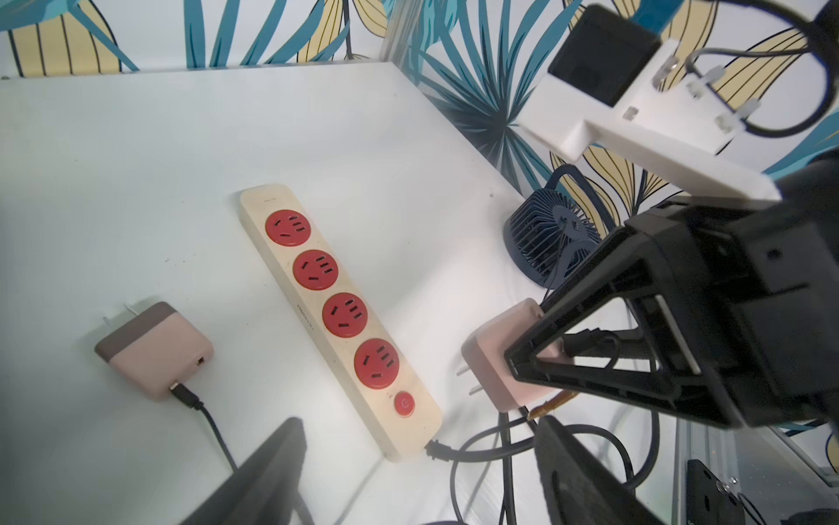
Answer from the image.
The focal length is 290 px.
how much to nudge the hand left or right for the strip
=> Maybe 6.5 centimetres to the left.
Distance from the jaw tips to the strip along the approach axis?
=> Around 13.3 centimetres to go.
